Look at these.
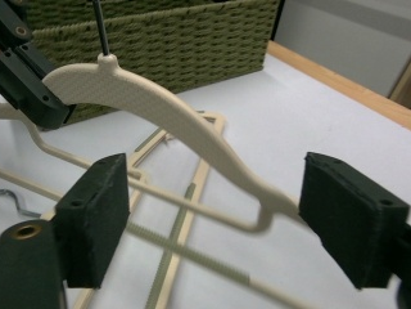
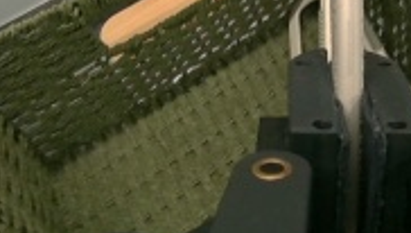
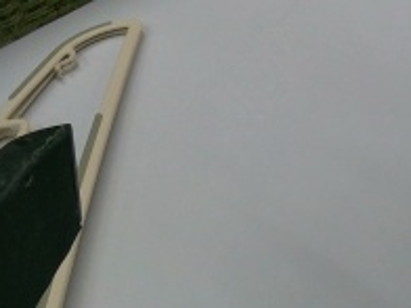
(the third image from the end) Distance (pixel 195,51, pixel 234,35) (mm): 68
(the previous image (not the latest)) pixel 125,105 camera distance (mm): 393
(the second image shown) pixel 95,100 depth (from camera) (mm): 376
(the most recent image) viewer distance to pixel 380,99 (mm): 296
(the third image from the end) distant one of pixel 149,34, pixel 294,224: pixel 149,34
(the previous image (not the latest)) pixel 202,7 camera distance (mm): 359
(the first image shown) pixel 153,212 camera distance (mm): 268
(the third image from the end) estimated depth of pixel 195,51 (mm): 402
